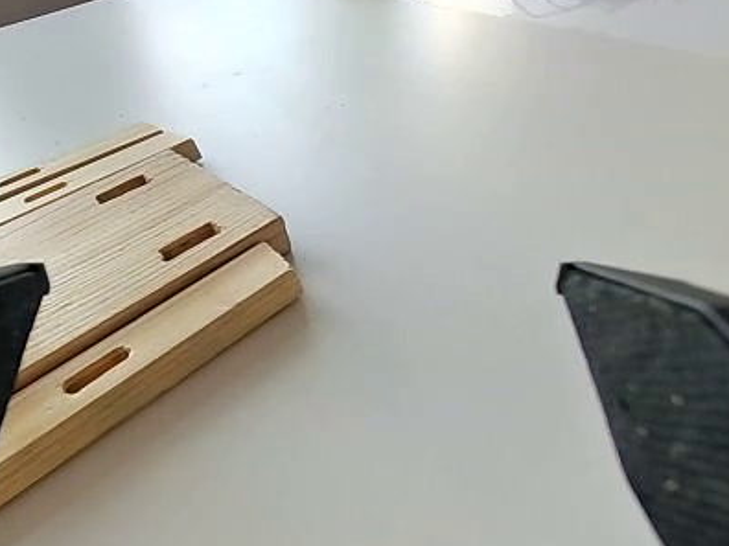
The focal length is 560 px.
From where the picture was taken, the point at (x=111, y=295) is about 27.6 centimetres away.
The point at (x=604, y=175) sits 36.1 centimetres from the camera.
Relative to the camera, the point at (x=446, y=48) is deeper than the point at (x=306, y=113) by 8.2 centimetres.
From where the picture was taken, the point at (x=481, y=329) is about 27.1 centimetres away.
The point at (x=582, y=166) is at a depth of 37.0 centimetres.
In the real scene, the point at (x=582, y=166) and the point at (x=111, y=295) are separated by 29.6 centimetres, point to point.
